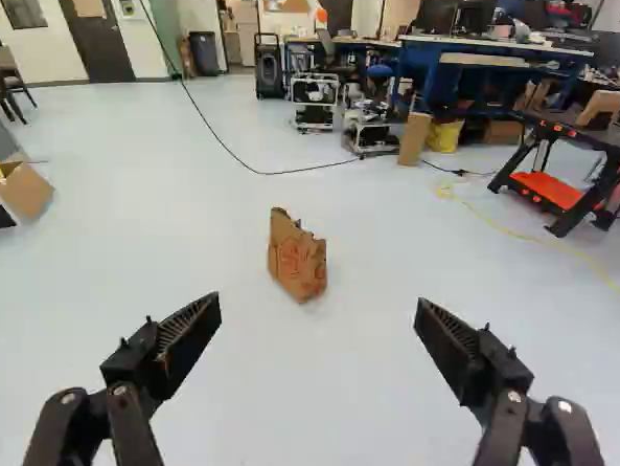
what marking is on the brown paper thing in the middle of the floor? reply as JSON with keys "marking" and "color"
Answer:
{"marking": "printed design", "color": "red"}
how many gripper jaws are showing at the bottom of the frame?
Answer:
two
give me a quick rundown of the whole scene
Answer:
Workshop or lab space with a pale, mostly open floor and a crumpled brown paper item standing in the middle. Cluttered blue workbenches and equipment are at the back right, with a black and orange frame on the right and an open cardboard box at the left edge. A black cable and a yellow cord run across the floor.
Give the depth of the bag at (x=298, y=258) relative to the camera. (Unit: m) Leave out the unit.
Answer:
1.14
